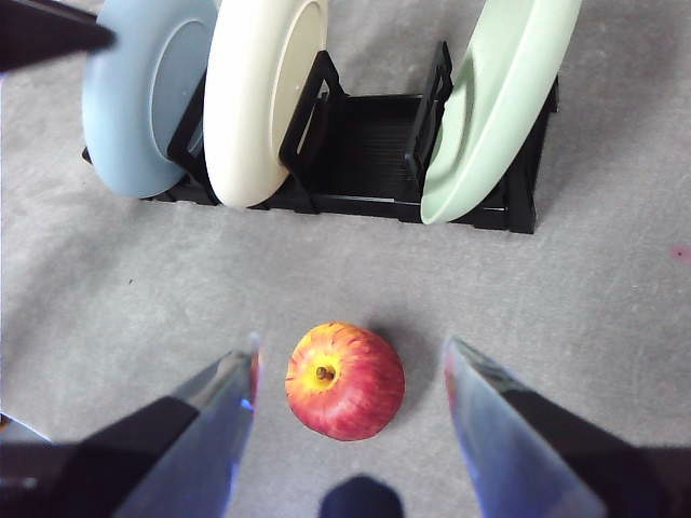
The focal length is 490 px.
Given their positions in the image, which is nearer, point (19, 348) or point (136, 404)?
point (136, 404)

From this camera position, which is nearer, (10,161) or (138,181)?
(138,181)

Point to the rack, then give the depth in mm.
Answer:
(367, 151), 423 mm

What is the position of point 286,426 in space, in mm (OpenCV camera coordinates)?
(-48, 121, 349)

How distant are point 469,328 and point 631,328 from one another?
95 mm

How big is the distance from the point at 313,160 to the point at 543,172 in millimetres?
182

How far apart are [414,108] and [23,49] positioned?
280mm

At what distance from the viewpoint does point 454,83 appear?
388mm

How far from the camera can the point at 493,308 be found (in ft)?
1.077

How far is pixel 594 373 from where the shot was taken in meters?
0.289

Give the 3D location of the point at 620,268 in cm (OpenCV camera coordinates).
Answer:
(16.8, 0.7, 30.8)

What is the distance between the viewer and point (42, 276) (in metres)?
0.519

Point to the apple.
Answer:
(346, 380)

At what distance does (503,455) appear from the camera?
95 mm

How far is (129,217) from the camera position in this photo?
508 millimetres

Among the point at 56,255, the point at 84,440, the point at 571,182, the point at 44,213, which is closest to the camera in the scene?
the point at 84,440

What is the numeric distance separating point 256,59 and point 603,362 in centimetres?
26.7

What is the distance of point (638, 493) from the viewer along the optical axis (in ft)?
0.195

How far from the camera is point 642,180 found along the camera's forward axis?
0.326m
